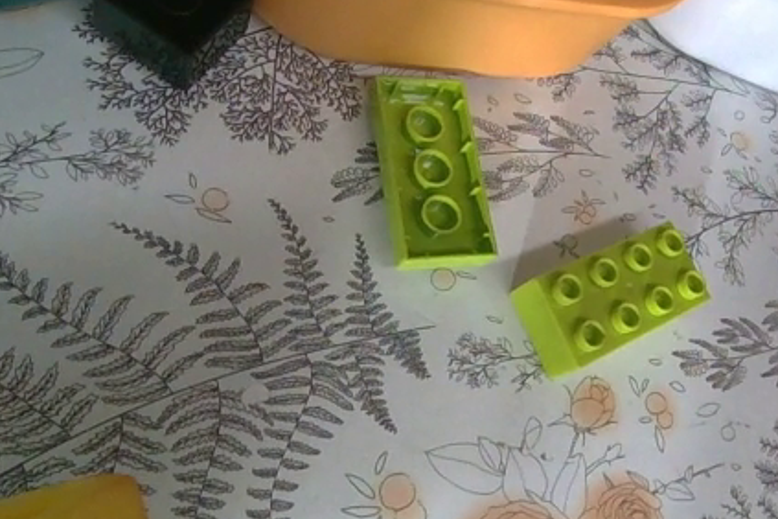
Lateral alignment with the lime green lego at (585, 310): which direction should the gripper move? right
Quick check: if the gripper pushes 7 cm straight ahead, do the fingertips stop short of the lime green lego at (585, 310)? yes
